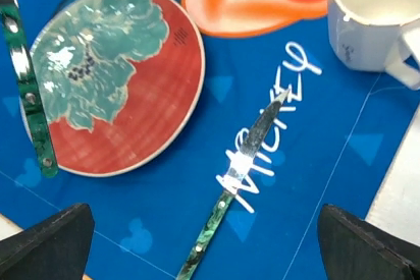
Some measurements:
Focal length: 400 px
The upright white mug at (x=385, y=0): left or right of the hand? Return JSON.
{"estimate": "right"}

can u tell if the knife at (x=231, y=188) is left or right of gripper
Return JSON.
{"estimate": "right"}

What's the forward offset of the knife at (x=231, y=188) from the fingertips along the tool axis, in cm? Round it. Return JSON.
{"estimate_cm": 15}

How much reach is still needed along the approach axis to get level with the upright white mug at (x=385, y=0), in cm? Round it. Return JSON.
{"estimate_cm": 24}

